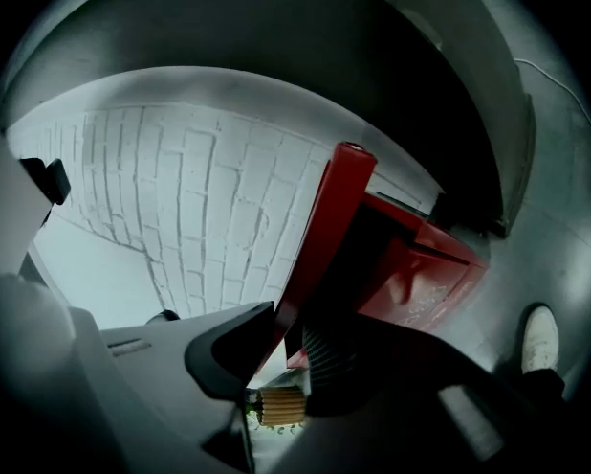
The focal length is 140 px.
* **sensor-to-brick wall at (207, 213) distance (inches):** 12
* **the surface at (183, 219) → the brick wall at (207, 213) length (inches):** 3
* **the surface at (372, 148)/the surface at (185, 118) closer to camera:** surface at (185, 118)
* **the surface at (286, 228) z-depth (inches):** 14
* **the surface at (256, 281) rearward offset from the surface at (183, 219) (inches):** 5
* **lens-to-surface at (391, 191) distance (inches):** 13
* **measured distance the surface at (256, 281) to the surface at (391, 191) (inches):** 18
